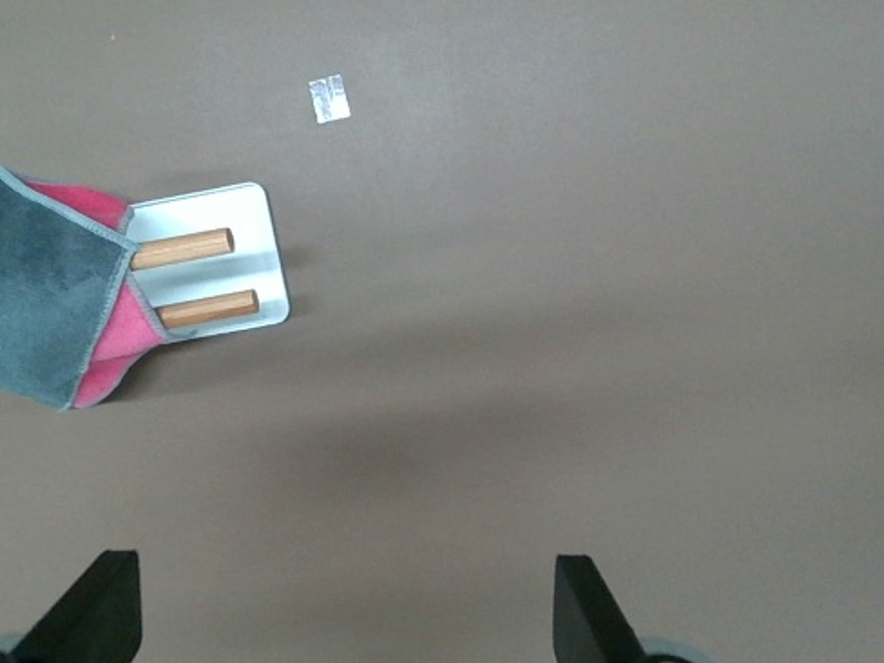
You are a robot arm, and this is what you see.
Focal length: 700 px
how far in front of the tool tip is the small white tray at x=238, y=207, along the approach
Approx. 14.2 inches.
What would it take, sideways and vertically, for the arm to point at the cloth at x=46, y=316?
Left by 7.6 inches / up by 1.3 inches.
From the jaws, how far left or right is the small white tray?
Left by 4.2 inches.
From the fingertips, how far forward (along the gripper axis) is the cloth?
Approx. 9.6 inches.
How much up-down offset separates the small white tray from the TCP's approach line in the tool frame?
Up by 3.9 inches.
